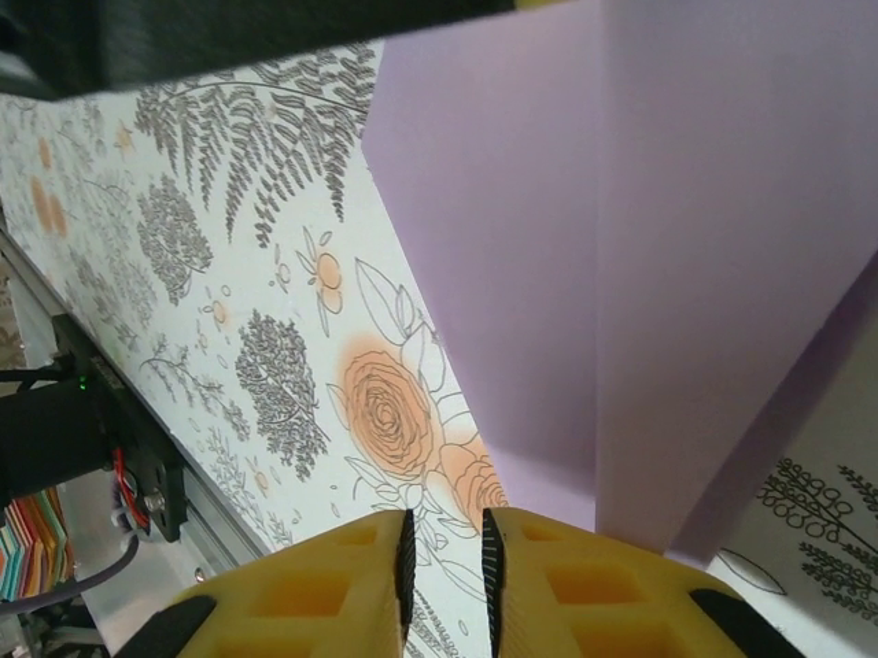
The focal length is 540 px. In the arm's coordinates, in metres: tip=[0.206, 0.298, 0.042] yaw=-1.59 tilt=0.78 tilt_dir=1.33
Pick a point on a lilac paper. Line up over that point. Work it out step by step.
Lilac paper: pixel (480, 136)
Where the gripper would land: (548, 464)
Error right in the image ≈ -0.017 m
Error up in the image ≈ 0.068 m
Image right, in the arm's axes = (cos(yaw), sin(yaw)) = (cos(-1.59), sin(-1.59)) = (-0.019, -1.000)
Image up, in the arm's axes = (-sin(yaw), cos(yaw)) = (1.000, -0.019)
Move = error right × image right + error up × image up = -0.017 × (-0.019, -1.000) + 0.068 × (1.000, -0.019) = (0.068, 0.016) m
Target = tip + move = (0.206, 0.298) + (0.068, 0.016) = (0.274, 0.314) m
Distance to move = √(0.068² + 0.016²) = 0.070 m
Lined up before moving (within 0.02 m)? 0.070 ≥ 0.02, so no
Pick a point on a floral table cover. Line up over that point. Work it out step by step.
Floral table cover: pixel (202, 215)
Where the gripper would land: (548, 464)
Error right in the image ≈ -0.153 m
Error up in the image ≈ 0.047 m
Image right, in the arm's axes = (cos(yaw), sin(yaw)) = (cos(-1.59), sin(-1.59)) = (-0.019, -1.000)
Image up, in the arm's axes = (-sin(yaw), cos(yaw)) = (1.000, -0.019)
Move = error right × image right + error up × image up = -0.153 × (-0.019, -1.000) + 0.047 × (1.000, -0.019) = (0.050, 0.152) m
Target = tip + move = (0.206, 0.298) + (0.050, 0.152) = (0.256, 0.450) m
Distance to move = √(0.050² + 0.152²) = 0.160 m
Lined up before moving (within 0.02 m)? 0.160 ≥ 0.02, so no
